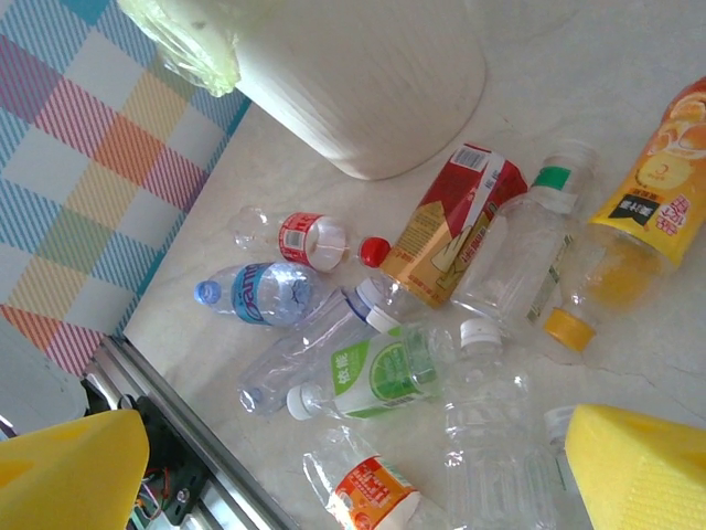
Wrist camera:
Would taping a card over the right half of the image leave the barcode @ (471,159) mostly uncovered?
No
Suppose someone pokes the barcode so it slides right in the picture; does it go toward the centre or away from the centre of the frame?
Away from the centre
